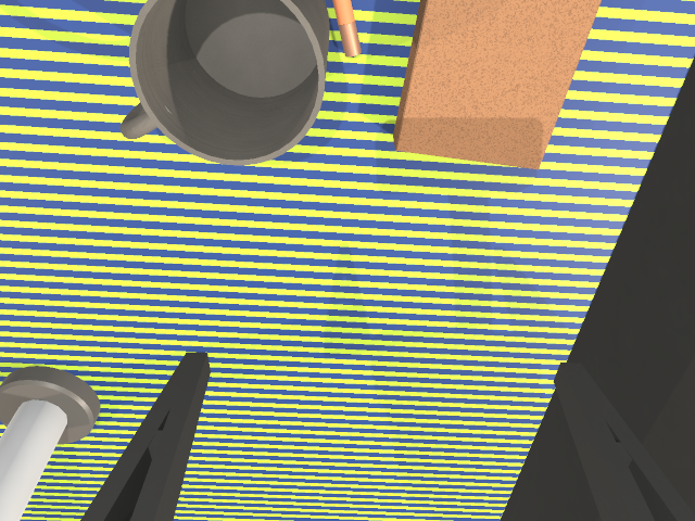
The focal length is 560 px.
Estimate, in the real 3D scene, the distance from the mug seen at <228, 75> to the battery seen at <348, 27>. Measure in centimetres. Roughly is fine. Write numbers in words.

eight centimetres

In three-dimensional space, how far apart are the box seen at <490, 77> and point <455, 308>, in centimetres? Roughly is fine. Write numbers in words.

twenty centimetres

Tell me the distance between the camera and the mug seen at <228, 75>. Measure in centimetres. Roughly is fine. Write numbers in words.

thirty-five centimetres

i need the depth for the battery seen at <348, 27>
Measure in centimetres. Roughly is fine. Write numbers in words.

thirty-three centimetres

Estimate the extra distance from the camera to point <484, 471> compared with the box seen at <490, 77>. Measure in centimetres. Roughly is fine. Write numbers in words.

twenty-seven centimetres

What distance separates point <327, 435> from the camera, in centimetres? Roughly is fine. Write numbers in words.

fifty-seven centimetres

